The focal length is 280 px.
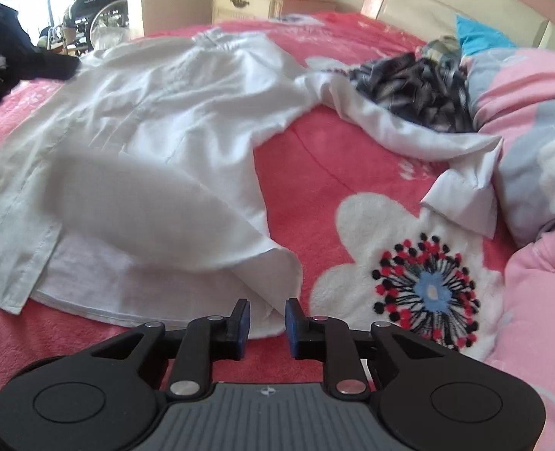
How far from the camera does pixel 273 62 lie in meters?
0.422

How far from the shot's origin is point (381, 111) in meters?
0.329

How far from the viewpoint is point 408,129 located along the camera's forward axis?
1.023 ft

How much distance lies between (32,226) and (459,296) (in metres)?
0.422

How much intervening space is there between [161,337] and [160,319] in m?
0.115

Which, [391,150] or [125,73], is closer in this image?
[391,150]

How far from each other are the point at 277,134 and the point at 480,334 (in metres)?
0.301

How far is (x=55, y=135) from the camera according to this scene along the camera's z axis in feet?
0.914

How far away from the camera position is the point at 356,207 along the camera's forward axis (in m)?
0.269

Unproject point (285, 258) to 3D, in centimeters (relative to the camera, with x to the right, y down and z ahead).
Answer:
(0.5, 1.9, 16.7)

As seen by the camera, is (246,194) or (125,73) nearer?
(246,194)

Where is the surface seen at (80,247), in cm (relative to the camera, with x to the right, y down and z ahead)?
(-16.9, 1.7, 20.1)

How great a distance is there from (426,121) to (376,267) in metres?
0.256

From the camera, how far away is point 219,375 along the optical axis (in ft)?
0.543

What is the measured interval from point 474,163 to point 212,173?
0.291 meters

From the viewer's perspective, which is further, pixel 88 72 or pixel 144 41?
pixel 144 41

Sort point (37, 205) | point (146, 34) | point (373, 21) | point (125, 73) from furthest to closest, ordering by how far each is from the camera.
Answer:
1. point (146, 34)
2. point (373, 21)
3. point (125, 73)
4. point (37, 205)

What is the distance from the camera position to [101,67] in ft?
1.283

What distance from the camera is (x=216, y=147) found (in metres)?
0.276

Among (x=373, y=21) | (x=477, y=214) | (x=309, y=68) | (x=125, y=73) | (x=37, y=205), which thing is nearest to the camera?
(x=37, y=205)

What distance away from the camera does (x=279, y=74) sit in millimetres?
382

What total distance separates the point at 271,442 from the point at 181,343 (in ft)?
0.144

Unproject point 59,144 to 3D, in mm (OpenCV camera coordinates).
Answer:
(-275, -107, 274)
